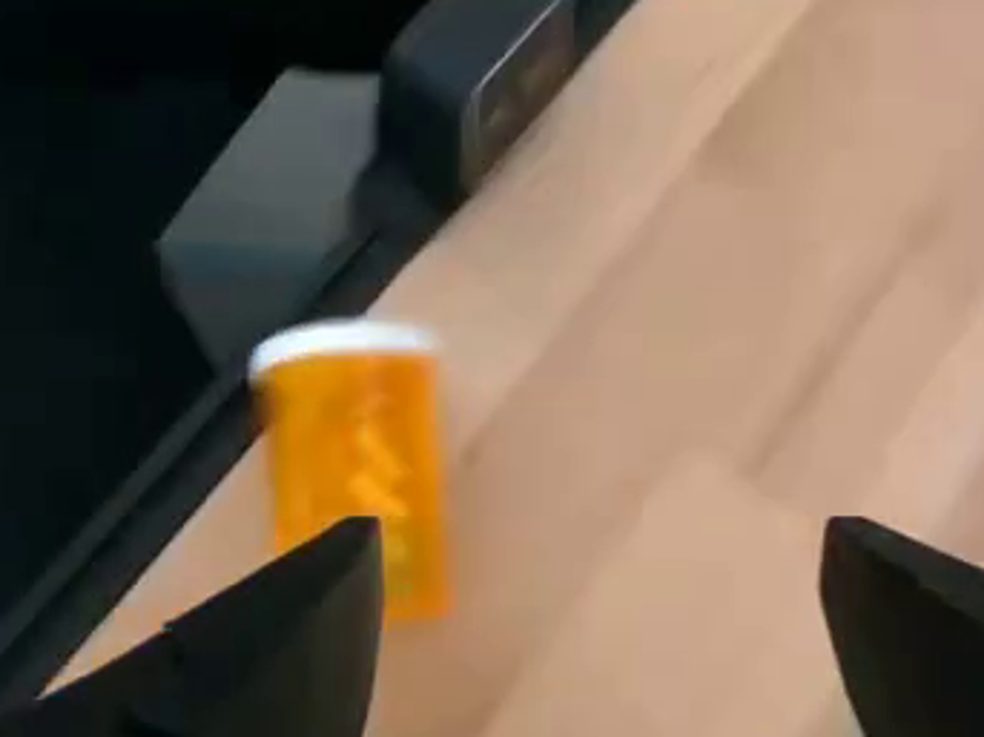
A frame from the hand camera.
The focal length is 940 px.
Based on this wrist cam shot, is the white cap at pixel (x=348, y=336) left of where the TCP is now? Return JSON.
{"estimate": true}
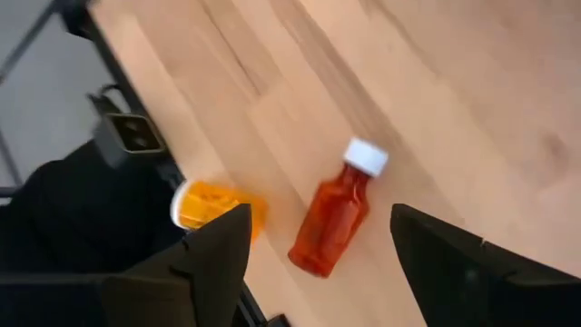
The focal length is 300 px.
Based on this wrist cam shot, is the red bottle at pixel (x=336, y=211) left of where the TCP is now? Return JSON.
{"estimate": false}
